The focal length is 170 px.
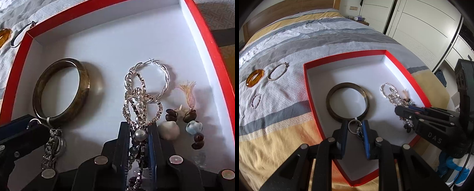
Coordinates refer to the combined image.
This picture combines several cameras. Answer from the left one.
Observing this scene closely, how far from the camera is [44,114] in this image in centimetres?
16.7

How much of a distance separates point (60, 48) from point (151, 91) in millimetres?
136

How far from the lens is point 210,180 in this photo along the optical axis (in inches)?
2.46

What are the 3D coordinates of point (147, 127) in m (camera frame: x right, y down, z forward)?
(0.020, 0.022, 0.115)

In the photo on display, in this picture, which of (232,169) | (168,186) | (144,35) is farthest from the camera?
(144,35)

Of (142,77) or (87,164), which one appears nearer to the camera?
(87,164)

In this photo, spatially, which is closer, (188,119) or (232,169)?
(232,169)

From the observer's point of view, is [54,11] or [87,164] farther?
[54,11]

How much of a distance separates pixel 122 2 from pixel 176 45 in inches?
3.11

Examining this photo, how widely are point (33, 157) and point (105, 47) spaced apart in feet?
0.462

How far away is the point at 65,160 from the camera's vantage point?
139 mm

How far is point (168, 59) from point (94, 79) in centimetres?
7.3

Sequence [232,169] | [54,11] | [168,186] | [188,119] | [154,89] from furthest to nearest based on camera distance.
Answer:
[54,11], [154,89], [188,119], [232,169], [168,186]

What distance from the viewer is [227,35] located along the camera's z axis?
0.133 meters

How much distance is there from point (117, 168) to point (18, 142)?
8.7 centimetres

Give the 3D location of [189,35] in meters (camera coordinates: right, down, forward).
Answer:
(0.070, -0.059, 0.149)

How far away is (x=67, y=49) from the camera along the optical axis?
0.661ft

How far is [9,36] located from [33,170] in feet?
1.020

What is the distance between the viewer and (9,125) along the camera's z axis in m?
0.130

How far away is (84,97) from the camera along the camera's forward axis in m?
0.157

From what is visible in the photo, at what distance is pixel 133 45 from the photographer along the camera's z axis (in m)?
0.167

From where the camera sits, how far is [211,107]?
11.4 cm

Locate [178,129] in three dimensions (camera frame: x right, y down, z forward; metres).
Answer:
(0.043, 0.024, 0.113)
